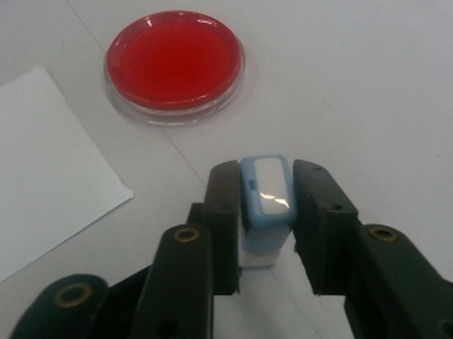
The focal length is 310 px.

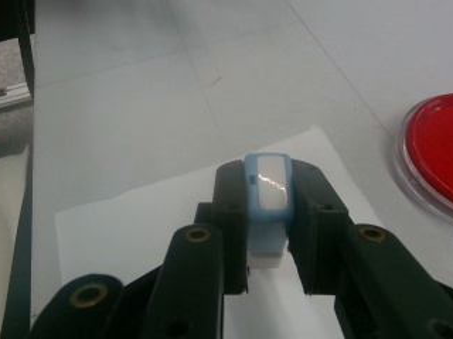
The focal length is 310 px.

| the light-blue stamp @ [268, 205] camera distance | 7.8 cm |
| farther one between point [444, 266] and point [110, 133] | Point [110, 133] |
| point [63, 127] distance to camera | 19.3 cm |
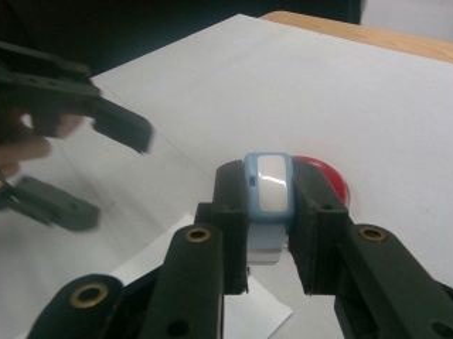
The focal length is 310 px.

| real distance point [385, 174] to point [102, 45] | 82.9 cm |
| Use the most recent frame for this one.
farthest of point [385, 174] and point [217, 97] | Point [217, 97] |
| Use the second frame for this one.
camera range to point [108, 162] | 17.7 cm |
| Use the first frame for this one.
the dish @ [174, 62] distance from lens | 17.7 cm |
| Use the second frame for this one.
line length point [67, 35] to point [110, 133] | 11.0 cm |
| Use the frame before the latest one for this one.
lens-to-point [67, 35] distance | 24.0 cm |
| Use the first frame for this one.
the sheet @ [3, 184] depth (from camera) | 15.6 cm |
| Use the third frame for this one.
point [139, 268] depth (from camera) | 21.9 cm |
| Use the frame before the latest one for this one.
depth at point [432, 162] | 14.8 cm |
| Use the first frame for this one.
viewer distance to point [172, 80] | 17.0 cm |
